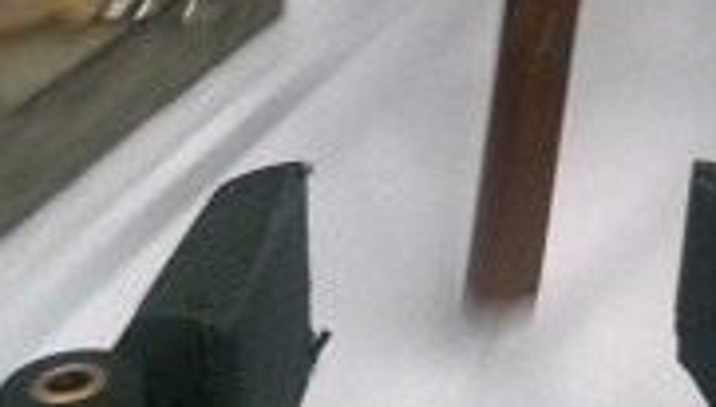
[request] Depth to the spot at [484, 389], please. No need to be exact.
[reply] I'd say 19 cm.
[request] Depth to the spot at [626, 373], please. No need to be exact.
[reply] I'd say 19 cm.
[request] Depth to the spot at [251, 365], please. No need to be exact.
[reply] I'd say 8 cm.
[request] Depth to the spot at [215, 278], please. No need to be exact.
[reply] I'd say 8 cm.
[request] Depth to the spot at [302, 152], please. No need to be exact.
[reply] I'd say 24 cm.
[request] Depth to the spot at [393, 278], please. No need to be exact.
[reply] I'd say 21 cm.
